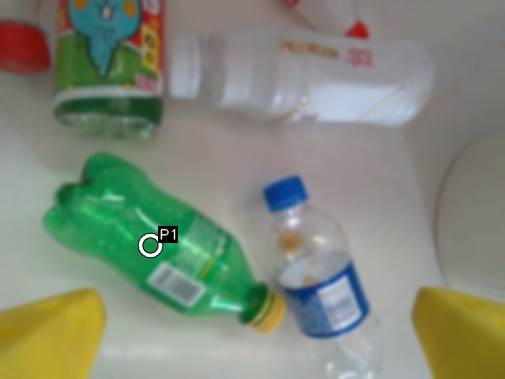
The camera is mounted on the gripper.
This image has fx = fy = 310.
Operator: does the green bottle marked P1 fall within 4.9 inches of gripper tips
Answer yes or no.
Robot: yes
